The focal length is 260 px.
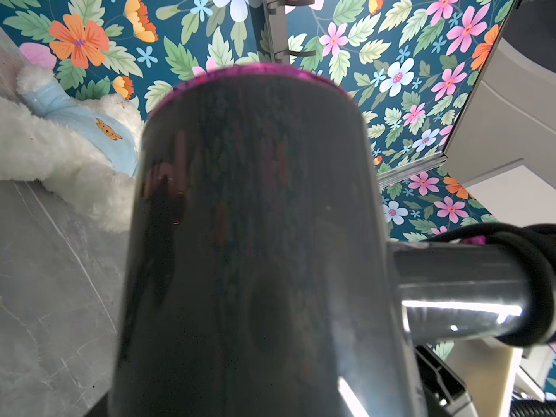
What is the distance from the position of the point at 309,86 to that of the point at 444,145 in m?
1.054

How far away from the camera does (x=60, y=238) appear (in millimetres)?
327

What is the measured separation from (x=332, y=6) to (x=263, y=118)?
54.0 centimetres

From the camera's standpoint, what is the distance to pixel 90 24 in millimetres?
396

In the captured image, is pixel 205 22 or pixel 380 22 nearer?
pixel 205 22

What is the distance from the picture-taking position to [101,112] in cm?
38.2

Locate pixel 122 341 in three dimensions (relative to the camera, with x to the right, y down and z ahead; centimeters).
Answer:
(-3.9, 3.1, 6.4)

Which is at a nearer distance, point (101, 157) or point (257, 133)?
point (257, 133)

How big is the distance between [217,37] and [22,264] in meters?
0.425

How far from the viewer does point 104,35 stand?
0.409m

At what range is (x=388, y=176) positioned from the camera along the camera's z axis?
893 millimetres

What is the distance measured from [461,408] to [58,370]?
0.360m

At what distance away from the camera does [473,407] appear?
137 mm

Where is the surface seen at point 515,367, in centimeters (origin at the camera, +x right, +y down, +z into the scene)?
(13.5, 8.5, 15.1)

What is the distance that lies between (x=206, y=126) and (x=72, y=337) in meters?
0.365

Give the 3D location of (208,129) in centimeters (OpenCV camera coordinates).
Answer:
(-1.7, -1.8, 6.1)

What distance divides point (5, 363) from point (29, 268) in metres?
0.089

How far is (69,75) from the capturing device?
1.399ft

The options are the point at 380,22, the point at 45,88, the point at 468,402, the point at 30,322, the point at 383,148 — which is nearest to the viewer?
the point at 468,402

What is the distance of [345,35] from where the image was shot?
0.523 meters

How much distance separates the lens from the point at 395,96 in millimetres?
681

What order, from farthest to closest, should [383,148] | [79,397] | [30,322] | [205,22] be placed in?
[383,148] → [205,22] → [79,397] → [30,322]

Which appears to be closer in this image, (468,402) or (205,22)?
(468,402)
